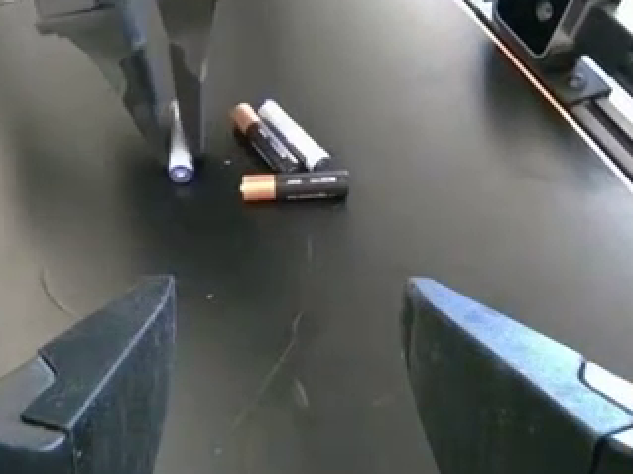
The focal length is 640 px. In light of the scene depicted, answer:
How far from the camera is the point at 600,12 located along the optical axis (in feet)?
0.938

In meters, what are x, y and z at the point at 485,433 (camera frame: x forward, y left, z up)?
(0.083, -0.020, -0.024)

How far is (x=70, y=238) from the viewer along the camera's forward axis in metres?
0.254

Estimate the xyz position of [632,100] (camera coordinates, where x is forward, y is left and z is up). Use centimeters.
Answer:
(31.1, -14.3, 6.3)

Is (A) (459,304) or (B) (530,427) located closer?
(B) (530,427)

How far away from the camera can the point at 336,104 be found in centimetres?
30.4

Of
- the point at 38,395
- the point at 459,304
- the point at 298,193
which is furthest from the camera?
the point at 298,193

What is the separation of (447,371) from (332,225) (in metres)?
0.173

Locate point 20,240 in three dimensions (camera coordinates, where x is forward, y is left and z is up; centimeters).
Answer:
(25.3, 12.3, -0.2)

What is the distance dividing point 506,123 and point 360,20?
0.323ft

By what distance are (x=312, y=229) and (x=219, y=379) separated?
0.073m

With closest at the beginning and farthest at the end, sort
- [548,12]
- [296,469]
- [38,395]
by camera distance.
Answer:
[38,395] < [296,469] < [548,12]

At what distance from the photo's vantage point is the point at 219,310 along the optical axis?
0.786ft

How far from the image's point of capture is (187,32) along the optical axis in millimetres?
251

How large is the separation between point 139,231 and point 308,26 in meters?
0.151

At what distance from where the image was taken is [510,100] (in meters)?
0.309

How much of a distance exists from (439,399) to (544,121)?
0.768 ft

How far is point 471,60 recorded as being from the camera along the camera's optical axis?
12.79 inches

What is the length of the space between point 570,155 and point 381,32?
0.371 feet

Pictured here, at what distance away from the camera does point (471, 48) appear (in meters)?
0.330

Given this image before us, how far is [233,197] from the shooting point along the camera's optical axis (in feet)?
0.884

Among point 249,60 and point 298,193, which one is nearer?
point 298,193

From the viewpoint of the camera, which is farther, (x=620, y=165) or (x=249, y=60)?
(x=249, y=60)
